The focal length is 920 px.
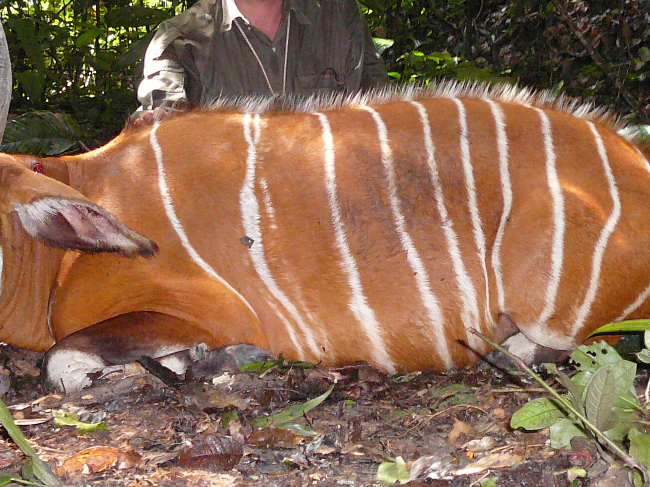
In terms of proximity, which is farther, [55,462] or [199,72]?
[199,72]

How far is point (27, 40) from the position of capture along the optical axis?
560cm

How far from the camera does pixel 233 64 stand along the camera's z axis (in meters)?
5.00

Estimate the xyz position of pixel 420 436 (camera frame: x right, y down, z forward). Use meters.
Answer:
(0.28, 0.58, 2.76)

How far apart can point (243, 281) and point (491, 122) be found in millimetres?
1147

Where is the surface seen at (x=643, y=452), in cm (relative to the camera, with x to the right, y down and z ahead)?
(74, 49, 219)

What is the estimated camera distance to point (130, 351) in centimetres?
313

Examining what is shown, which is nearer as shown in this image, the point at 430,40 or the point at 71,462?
the point at 71,462

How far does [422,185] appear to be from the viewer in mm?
3453

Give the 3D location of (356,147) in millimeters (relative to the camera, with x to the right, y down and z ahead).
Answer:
(119, -373, 3532)

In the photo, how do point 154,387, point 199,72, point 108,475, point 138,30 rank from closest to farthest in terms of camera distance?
point 108,475 → point 154,387 → point 199,72 → point 138,30

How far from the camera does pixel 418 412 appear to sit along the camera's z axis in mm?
2971

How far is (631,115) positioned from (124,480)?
4.96 m

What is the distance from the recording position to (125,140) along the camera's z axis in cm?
367

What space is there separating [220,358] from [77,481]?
37.7 inches

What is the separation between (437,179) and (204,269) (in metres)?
0.94

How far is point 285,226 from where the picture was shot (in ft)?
11.3

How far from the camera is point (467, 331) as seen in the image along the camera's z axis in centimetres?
345

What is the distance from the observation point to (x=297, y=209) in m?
3.45

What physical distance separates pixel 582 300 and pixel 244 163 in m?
1.36

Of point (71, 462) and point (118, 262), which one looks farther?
point (118, 262)

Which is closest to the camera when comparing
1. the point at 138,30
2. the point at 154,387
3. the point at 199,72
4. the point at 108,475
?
the point at 108,475

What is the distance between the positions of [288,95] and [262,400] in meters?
2.37
